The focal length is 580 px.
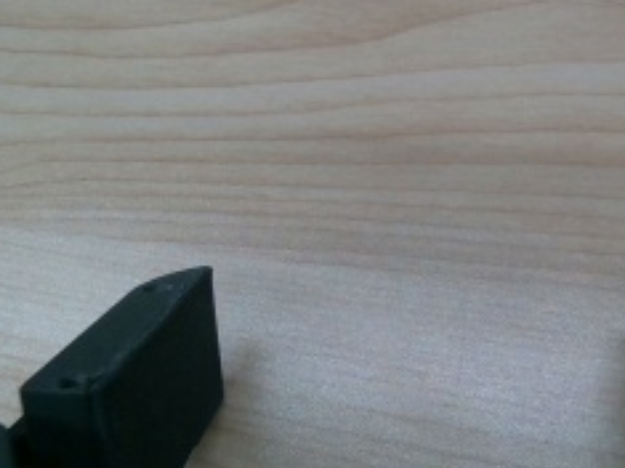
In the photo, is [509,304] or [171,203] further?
[171,203]

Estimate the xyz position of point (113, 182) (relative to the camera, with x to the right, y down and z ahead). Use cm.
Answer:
(-4.2, -1.1, 13.2)

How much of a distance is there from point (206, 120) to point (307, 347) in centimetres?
6.1

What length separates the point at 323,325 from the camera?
10.8 cm

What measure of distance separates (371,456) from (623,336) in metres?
0.051

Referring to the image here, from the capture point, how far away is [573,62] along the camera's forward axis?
0.445 feet

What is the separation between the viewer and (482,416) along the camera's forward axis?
95 mm

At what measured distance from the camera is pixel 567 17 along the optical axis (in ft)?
0.473

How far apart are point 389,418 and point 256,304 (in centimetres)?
3.3

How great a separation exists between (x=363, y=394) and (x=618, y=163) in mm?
75

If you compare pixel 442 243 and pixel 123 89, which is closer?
pixel 442 243

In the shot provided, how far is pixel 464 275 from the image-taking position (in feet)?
0.359

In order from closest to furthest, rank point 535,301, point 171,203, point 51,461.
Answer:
1. point 51,461
2. point 535,301
3. point 171,203

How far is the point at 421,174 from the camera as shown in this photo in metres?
0.123

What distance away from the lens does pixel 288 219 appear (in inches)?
4.77

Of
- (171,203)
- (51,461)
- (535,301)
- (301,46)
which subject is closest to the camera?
(51,461)

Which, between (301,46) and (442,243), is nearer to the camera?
(442,243)

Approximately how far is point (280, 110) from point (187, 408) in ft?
0.255

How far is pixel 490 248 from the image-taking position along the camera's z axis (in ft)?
0.366

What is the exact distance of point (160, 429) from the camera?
7.4 cm

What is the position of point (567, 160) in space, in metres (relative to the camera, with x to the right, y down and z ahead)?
(0.056, -0.016, 0.121)

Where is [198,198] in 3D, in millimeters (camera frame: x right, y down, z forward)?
(-23, -7, 127)

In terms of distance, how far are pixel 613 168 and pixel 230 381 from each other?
3.55 inches
